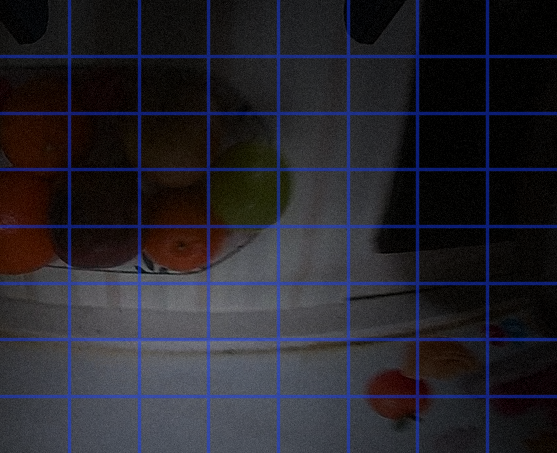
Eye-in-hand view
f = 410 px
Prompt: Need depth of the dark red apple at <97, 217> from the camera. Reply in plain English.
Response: The dark red apple at <97, 217> has a depth from the camera of 8.6 inches.

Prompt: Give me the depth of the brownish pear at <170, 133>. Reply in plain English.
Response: The distance between the lens and the brownish pear at <170, 133> is 8.9 inches.

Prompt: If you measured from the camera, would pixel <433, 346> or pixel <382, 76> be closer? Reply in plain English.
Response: For pixel <433, 346> versus pixel <382, 76>, closer to the camera is pixel <382, 76>.

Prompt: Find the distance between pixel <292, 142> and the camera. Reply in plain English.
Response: The camera is separated from pixel <292, 142> by 12.2 inches.

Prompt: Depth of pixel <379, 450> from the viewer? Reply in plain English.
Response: From where the picture was taken, pixel <379, 450> is about 10.9 inches away.

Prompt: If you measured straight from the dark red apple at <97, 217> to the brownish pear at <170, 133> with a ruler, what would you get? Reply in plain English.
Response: A straight line from the dark red apple at <97, 217> to the brownish pear at <170, 133> would be 2.6 inches long.

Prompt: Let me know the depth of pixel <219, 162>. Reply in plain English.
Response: From the look of it, pixel <219, 162> is 9.9 inches from the camera.

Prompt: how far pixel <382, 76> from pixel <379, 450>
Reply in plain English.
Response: In the real scene, pixel <382, 76> and pixel <379, 450> are separated by 11.4 inches, point to point.

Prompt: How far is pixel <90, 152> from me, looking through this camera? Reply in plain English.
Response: The distance between the lens and pixel <90, 152> is 9.5 inches.

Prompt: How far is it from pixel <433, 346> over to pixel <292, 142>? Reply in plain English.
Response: Measured point to point, pixel <433, 346> and pixel <292, 142> are 9.9 inches apart.

